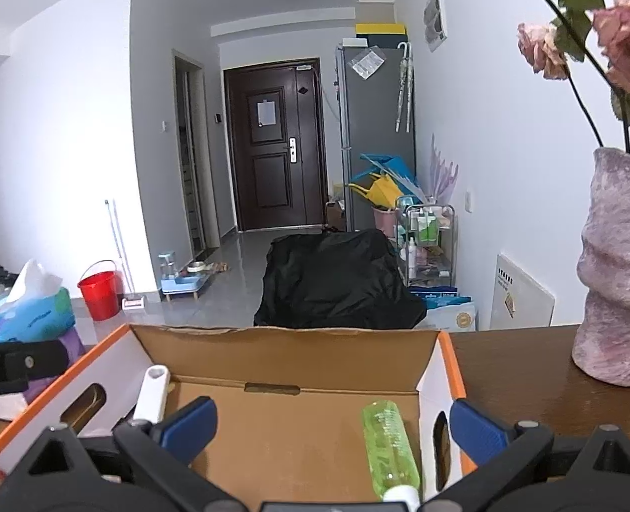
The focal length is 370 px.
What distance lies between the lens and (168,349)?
37.4 centimetres

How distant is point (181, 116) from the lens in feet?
11.24

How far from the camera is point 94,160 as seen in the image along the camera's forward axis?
7.862ft

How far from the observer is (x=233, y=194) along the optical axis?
4720mm

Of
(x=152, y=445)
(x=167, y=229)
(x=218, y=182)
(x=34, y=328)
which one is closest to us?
(x=152, y=445)

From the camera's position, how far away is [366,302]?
1.42 metres

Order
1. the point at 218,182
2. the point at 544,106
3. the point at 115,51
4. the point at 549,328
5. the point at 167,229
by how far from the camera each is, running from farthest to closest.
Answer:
the point at 218,182 → the point at 167,229 → the point at 115,51 → the point at 544,106 → the point at 549,328

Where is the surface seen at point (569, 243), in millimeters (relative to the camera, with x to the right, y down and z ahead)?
(658, -57, 813)

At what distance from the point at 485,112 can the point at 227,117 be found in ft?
12.43

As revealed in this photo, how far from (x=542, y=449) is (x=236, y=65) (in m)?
4.94

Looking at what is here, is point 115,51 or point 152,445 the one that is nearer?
point 152,445

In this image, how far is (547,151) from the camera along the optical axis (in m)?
0.89

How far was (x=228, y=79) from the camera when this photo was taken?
4.32m

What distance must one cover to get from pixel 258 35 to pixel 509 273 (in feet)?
14.12

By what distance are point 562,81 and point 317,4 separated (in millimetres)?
3799

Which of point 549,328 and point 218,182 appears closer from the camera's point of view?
point 549,328

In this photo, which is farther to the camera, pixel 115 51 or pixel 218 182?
pixel 218 182

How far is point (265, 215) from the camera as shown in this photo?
4.78 metres

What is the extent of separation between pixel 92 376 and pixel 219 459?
151mm

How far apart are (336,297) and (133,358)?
109.6 cm

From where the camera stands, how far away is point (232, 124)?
4.49 m

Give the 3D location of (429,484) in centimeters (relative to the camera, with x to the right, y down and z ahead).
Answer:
(7.7, 15.2, 20.9)

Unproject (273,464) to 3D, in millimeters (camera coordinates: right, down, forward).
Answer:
(-35, 164, 263)
